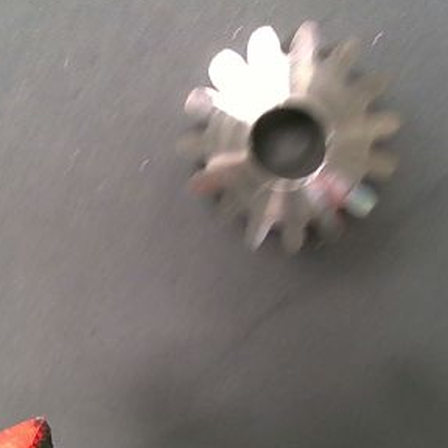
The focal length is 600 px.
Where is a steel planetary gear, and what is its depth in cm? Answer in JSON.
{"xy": [274, 101], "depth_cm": 11.0}
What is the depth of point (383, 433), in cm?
16.1
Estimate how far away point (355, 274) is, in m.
0.147
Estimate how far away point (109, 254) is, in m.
0.147
